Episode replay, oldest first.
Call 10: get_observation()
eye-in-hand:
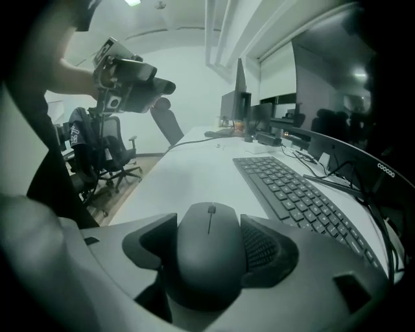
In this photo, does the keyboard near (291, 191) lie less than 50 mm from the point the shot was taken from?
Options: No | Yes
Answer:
No
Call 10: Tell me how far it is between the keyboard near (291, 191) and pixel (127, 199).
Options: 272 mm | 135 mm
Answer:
272 mm
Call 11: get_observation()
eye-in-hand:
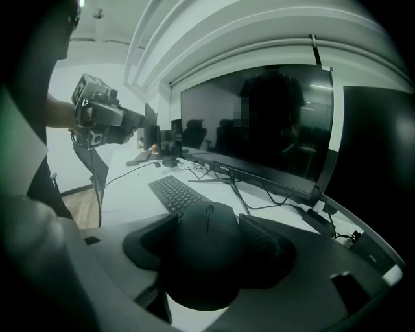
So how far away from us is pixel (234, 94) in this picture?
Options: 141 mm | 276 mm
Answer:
276 mm
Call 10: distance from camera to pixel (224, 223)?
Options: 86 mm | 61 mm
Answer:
86 mm
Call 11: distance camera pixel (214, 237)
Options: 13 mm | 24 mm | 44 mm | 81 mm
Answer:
81 mm
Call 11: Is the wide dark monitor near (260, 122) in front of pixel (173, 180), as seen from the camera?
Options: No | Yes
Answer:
Yes
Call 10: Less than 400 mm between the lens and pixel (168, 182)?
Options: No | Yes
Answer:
Yes
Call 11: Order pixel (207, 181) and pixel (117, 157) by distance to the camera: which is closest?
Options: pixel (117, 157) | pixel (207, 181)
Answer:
pixel (207, 181)
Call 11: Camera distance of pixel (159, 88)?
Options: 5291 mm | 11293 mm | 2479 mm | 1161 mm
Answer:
1161 mm
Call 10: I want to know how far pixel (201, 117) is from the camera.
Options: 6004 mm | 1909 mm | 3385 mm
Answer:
1909 mm
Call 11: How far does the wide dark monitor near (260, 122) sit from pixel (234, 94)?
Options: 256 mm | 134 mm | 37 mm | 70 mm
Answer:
134 mm
